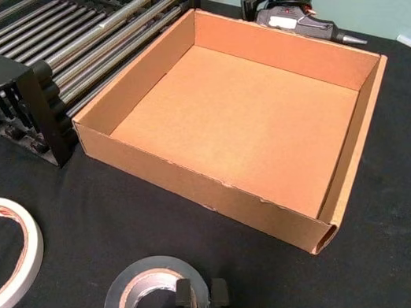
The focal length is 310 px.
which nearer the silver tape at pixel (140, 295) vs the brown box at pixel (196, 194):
the silver tape
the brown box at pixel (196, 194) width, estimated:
202 mm
